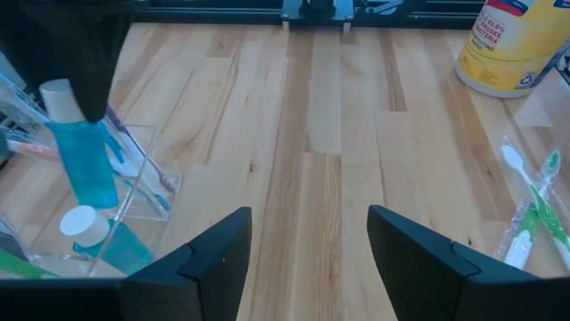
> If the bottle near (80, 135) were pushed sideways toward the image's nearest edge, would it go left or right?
left
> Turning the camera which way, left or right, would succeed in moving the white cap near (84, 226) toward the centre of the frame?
left
